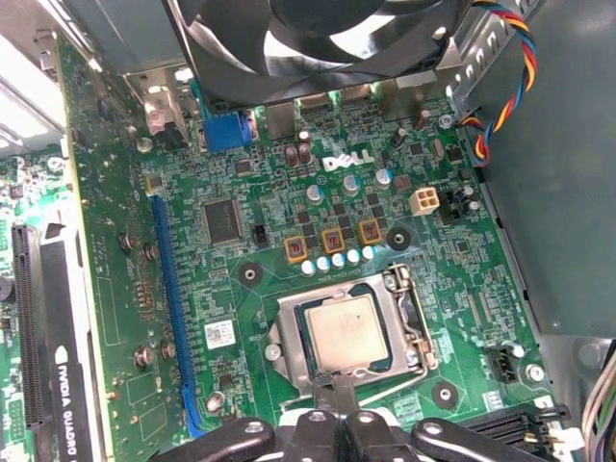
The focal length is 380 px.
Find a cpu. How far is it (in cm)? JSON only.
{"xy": [346, 332], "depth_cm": 17.2}
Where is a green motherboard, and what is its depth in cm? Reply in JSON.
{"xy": [318, 206], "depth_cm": 19.2}
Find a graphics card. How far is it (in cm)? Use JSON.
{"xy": [58, 376], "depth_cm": 10.6}
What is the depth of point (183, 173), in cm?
19.4
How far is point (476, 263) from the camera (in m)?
0.187
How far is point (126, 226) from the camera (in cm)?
14.2
